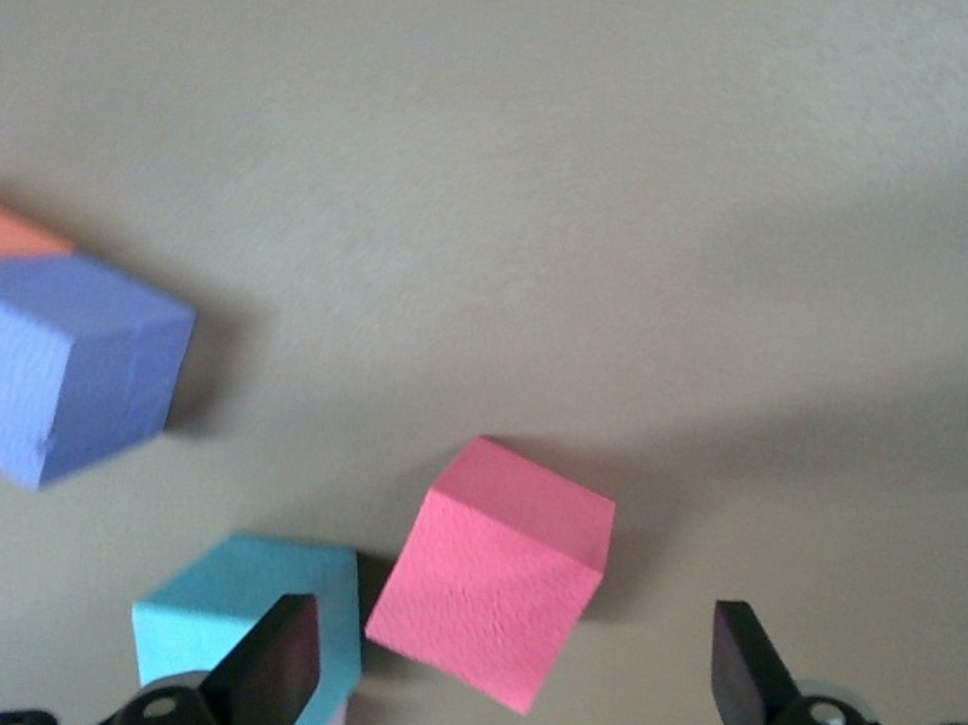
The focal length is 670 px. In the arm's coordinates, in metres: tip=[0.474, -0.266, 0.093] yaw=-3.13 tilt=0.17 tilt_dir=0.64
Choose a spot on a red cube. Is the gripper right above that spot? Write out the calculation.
Red cube: at (493, 571)
Going straight down, the gripper lands at: (543, 559)
Gap right in the picture ≈ -0.016 m
Gap up in the picture ≈ -0.005 m
Picture right, in the arm's axes = (cos(yaw), sin(yaw)) = (cos(-3.13), sin(-3.13)) = (-1.000, -0.012)
Picture up, in the arm's axes = (-sin(yaw), cos(yaw)) = (0.012, -1.000)
Move = gap right × picture right + gap up × picture up = -0.016 × (-1.000, -0.012) + (-0.005) × (0.012, -1.000) = (0.016, 0.005) m
New position = tip + move = (0.474, -0.266) + (0.016, 0.005) = (0.490, -0.261) m
Distance to move = √(0.016² + 0.005²) = 0.017 m
Lined up (within 0.02 m)? 0.017 < 0.02, so yes
